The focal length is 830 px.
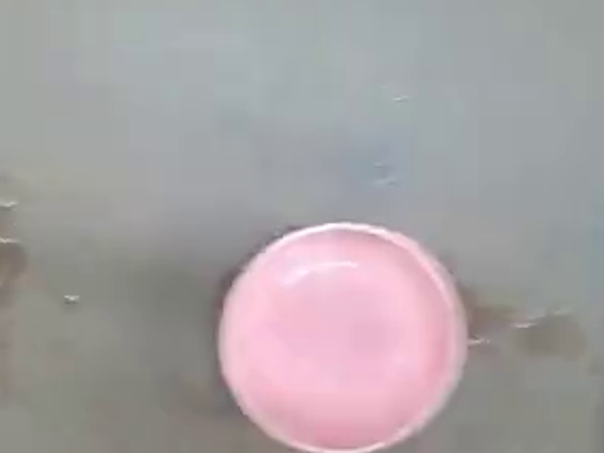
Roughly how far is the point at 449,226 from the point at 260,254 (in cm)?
11.9

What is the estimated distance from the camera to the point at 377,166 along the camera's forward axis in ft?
1.69

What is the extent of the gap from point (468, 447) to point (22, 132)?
34.6cm

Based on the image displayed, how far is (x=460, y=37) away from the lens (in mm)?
511

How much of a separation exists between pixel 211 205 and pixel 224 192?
1.1 centimetres

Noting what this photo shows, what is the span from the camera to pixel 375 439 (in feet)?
1.62

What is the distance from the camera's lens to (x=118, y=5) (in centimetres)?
49.7

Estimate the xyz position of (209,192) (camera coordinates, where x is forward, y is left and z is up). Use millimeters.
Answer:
(510, 58, 20)

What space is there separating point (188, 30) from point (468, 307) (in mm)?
242

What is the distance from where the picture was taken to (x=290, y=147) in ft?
1.68

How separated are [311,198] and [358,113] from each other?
58mm

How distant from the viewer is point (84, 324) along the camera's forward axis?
20.14 inches

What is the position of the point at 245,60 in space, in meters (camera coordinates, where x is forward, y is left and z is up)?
(0.504, 0.035, 0.099)

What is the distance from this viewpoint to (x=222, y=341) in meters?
0.49

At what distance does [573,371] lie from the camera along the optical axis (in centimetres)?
53.3

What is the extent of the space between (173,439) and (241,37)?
25.6 cm

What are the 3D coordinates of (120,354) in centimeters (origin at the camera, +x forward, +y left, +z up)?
(51.4, 11.7, -8.2)

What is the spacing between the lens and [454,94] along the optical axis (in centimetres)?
51.4
